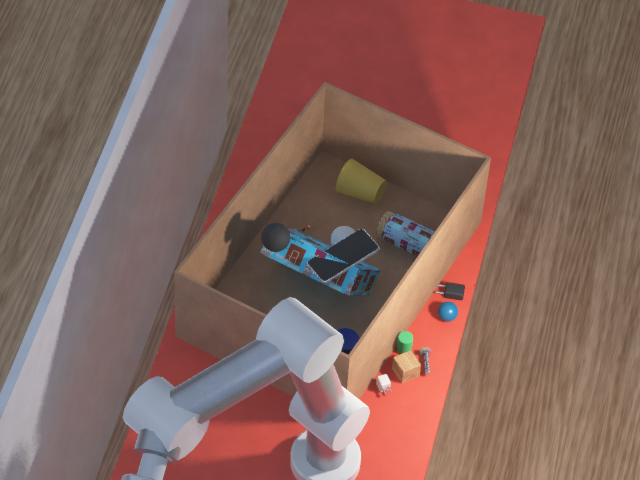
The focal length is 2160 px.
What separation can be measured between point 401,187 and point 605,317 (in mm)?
879

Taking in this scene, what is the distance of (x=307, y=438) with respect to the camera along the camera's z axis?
419.3 cm

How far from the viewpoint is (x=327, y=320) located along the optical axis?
4.50 meters

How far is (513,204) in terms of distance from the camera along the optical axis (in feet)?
18.26

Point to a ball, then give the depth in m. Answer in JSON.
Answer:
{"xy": [275, 237], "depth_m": 4.381}

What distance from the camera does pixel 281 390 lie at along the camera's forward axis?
4385 mm

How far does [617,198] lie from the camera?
18.350 ft

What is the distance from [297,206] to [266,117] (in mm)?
266

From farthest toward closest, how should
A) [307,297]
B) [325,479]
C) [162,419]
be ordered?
[307,297]
[325,479]
[162,419]

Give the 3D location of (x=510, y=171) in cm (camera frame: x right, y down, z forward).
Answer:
(49.6, -17.8, 563.5)

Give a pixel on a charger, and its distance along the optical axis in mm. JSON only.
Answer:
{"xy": [453, 291], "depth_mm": 4531}

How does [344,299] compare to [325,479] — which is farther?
[344,299]

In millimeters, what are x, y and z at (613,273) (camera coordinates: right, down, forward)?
(738, 84, 5441)

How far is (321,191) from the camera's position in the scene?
4.71 m

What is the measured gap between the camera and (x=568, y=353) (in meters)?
5.28

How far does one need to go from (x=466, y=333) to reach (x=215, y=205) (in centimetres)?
91.2

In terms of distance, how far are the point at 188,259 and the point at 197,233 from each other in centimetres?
115.9

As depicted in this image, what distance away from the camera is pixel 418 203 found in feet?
15.42

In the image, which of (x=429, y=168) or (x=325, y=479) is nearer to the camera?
(x=325, y=479)
